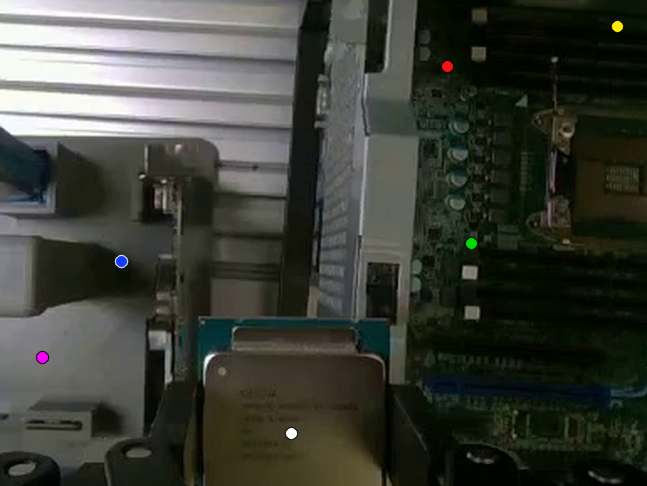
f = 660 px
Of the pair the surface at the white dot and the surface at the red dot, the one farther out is the surface at the red dot.
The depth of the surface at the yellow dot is 15 inches.
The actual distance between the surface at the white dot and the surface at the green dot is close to 10 inches.
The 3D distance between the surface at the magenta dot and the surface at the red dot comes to 11 inches.
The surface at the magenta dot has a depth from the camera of 14 inches.
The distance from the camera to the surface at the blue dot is 14 inches.
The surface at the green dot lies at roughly 15 inches from the camera.
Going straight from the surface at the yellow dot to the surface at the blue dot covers 12 inches.
